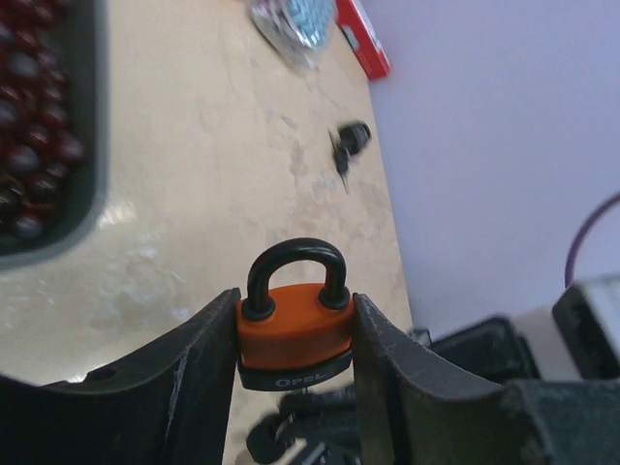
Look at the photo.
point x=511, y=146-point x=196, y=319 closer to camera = point x=196, y=319
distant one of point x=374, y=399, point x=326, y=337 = point x=326, y=337
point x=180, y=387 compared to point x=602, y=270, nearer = point x=180, y=387
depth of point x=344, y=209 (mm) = 656
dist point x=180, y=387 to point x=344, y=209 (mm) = 589
